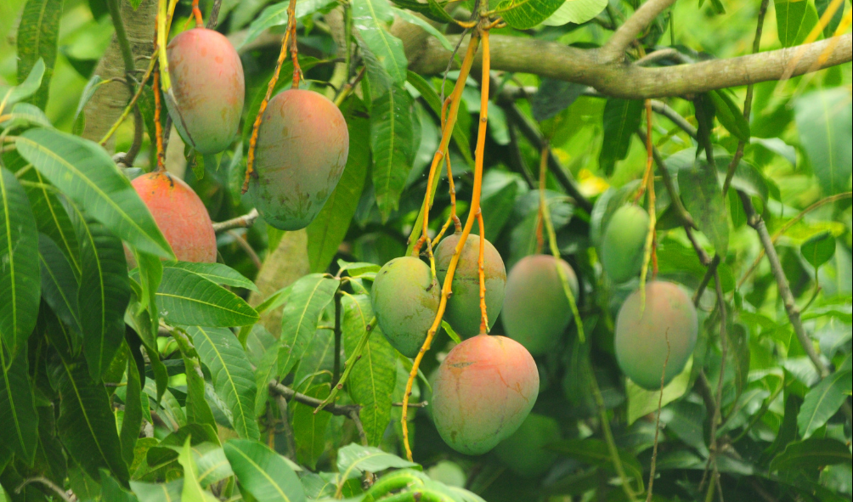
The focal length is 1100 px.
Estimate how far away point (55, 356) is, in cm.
80.1
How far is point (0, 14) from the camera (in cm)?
106.5
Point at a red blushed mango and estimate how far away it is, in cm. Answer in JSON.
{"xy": [298, 158], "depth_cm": 82.7}
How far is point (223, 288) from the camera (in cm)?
82.1
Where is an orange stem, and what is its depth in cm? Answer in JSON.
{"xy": [472, 204], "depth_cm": 80.1}
